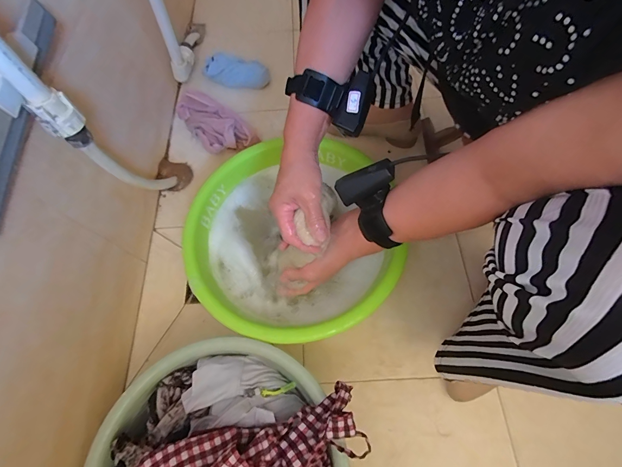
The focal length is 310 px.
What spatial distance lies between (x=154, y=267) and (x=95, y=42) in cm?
39.4

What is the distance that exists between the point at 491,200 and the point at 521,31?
125mm

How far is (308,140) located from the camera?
374 mm

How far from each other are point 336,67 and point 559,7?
238 millimetres

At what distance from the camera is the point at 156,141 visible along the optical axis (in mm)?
672

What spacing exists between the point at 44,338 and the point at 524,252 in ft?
1.645

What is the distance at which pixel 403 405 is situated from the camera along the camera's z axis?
0.492 metres

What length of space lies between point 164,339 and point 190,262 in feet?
0.571

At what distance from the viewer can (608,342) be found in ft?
0.482

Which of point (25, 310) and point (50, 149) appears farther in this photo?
point (50, 149)

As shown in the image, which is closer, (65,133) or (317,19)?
(317,19)

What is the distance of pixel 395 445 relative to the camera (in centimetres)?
46.6

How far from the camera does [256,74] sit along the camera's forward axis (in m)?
0.735

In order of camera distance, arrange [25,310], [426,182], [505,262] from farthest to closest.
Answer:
[25,310], [426,182], [505,262]

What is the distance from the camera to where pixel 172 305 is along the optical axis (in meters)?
0.575

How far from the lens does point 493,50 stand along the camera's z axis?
211 mm

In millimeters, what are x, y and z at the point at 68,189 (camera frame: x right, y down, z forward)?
(-336, -60, 429)

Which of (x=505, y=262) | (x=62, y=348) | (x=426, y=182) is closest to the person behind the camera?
(x=505, y=262)

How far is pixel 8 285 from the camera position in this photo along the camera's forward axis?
0.340 meters

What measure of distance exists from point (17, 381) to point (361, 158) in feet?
1.779

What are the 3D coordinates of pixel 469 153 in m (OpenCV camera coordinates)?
(0.143, -0.072, 0.280)

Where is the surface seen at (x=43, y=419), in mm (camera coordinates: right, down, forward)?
(-314, 219, 364)

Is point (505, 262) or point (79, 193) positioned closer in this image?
point (505, 262)
